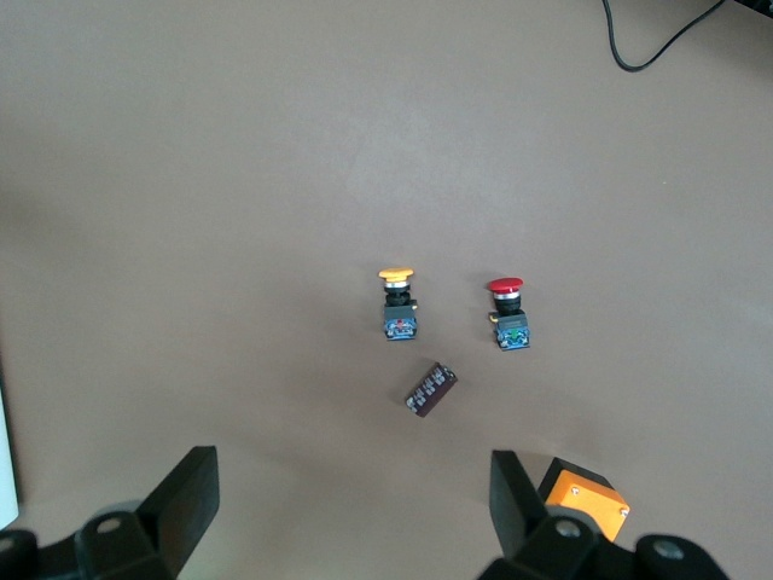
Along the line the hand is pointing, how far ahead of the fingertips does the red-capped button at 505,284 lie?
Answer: About 36.5 centimetres
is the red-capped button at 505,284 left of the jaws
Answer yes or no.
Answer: No
